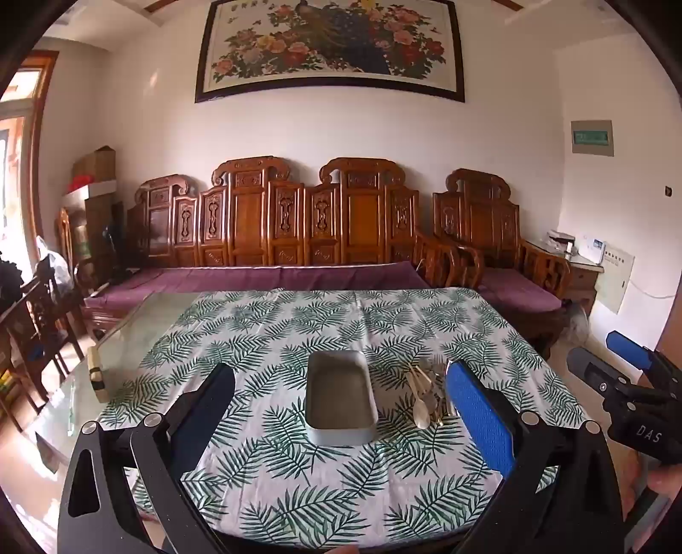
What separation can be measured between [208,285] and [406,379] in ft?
3.69

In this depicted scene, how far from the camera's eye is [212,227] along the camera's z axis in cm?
151.1

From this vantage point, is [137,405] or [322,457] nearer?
[322,457]

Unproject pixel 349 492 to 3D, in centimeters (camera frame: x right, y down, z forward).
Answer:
(1.3, 30.5, 30.9)

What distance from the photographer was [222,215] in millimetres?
1501

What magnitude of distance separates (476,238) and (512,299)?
60.7 cm

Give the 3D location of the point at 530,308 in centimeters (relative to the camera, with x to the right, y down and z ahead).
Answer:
(95.8, 9.4, 106.8)

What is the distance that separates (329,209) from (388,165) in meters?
0.45

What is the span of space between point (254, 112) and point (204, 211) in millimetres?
721

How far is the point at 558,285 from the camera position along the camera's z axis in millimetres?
1176

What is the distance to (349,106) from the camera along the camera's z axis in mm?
1327

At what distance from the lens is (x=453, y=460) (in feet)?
1.14

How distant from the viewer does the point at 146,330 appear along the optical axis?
0.67 metres

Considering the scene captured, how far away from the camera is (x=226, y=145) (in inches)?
54.84

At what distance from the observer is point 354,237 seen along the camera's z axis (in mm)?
1549

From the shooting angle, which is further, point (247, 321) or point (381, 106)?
point (381, 106)

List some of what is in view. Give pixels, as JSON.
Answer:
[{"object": "painting", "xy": [330, 44]}]

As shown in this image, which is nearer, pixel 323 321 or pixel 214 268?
pixel 323 321
